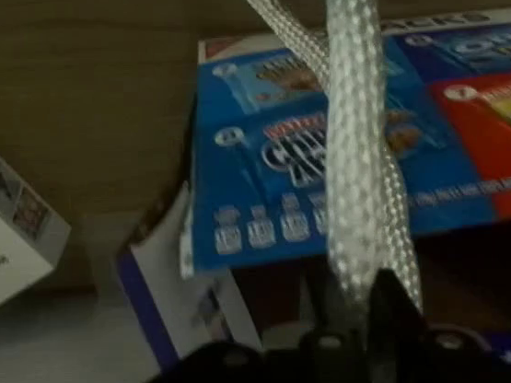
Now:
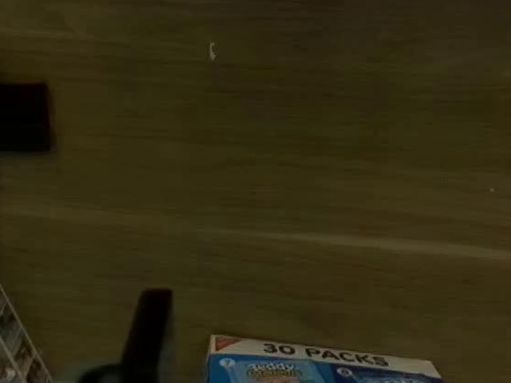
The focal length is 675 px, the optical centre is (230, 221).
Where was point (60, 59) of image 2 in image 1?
out of view
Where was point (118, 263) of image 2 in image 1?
out of view
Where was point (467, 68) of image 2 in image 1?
out of view
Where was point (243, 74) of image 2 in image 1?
out of view
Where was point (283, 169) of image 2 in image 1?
out of view
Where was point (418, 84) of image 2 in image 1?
out of view
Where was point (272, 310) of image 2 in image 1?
out of view
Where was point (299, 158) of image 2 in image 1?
out of view
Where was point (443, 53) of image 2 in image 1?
out of view
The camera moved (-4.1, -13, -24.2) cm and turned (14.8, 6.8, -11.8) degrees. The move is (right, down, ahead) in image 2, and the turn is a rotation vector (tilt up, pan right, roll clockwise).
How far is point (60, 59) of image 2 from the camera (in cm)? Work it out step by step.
In image 1: out of view, so can't triangulate
Depth by eye ≈ 63.5 cm
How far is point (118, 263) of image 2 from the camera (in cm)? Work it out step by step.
In image 1: out of view, so can't triangulate
Depth by eye ≈ 69.6 cm
